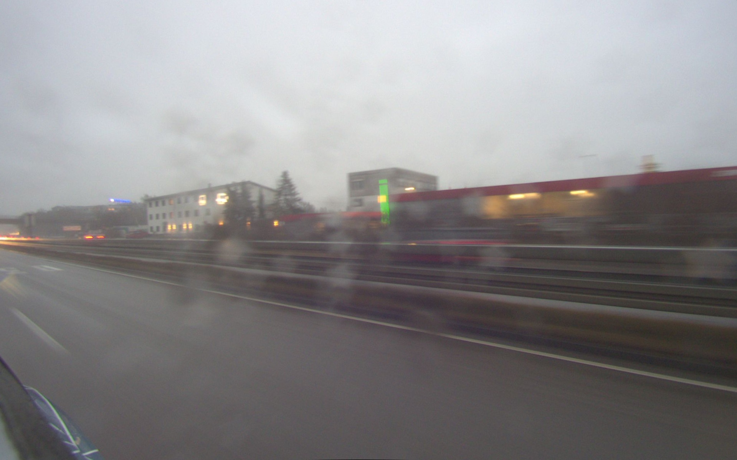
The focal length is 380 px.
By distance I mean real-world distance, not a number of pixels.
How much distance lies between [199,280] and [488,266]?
8.83 meters

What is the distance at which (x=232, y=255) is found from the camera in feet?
40.8

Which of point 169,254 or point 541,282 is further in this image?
point 169,254

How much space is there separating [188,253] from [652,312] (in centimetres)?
1426

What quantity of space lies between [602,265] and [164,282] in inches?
463

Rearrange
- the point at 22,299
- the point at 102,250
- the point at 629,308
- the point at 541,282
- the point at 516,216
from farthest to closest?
1. the point at 516,216
2. the point at 102,250
3. the point at 22,299
4. the point at 541,282
5. the point at 629,308

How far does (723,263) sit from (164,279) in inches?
534

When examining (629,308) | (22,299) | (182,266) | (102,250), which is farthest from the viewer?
(102,250)

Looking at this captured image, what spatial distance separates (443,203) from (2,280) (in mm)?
20643

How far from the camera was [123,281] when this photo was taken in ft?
41.0

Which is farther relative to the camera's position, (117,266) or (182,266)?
(117,266)

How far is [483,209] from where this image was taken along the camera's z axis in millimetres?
23291

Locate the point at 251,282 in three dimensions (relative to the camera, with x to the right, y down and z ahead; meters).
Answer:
(-3.09, 1.46, 10.66)

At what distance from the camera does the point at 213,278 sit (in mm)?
11662

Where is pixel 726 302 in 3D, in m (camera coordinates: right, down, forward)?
(3.96, 0.78, 4.18)

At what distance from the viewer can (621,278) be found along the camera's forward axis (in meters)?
5.40

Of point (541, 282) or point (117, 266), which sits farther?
point (117, 266)

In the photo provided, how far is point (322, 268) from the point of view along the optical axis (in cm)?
846

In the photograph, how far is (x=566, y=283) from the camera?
5223 millimetres

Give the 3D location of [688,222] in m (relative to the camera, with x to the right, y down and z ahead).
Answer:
(12.87, -0.25, 15.13)

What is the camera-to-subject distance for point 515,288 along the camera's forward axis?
5.68 meters

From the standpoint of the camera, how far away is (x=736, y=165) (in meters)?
28.7

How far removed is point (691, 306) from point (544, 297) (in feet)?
5.13
